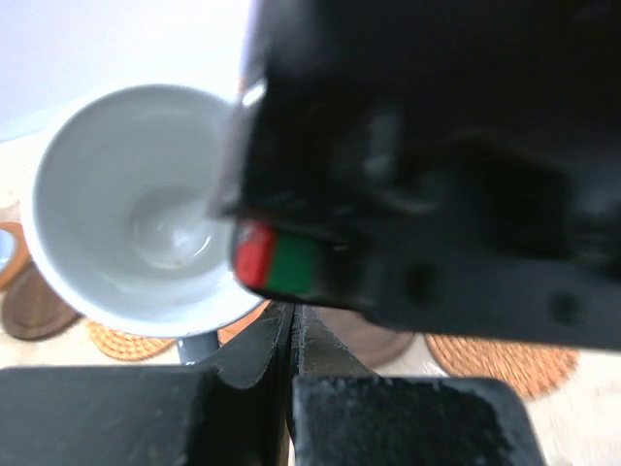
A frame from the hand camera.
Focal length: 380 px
Tell me how far it is between the spot at pixel x=334, y=369 and the spot at pixel x=36, y=183. Use a full sentence. Answer: The real-world distance between the spot at pixel x=334, y=369 and the spot at pixel x=36, y=183 is approximately 8.0 centimeters.
From the viewpoint of this shot, is the spot at pixel x=230, y=40 under 30 centimeters away? Answer: No.
how far the spot at pixel x=230, y=40 from the spot at pixel x=148, y=249
Use a full sentence. Answer: Between the spot at pixel x=230, y=40 and the spot at pixel x=148, y=249, the distance is 45.2 centimeters.
Which is the more faraway one, the spot at pixel x=58, y=227 or the spot at pixel x=334, y=369? Use a full sentence. Answer: Looking at the spot at pixel x=58, y=227 and the spot at pixel x=334, y=369, the one further back is the spot at pixel x=58, y=227.
Taking the spot at pixel x=36, y=183 as the closer one, how much farther is the spot at pixel x=165, y=65? Use a full sentence. Answer: Taking the spot at pixel x=36, y=183 as the reference, the spot at pixel x=165, y=65 is farther away by 41.0 centimeters.
From this vantage point, how far off is the spot at pixel x=600, y=430? Use a full sentence. Answer: The camera's distance to the spot at pixel x=600, y=430 comes out to 23.6 centimeters.
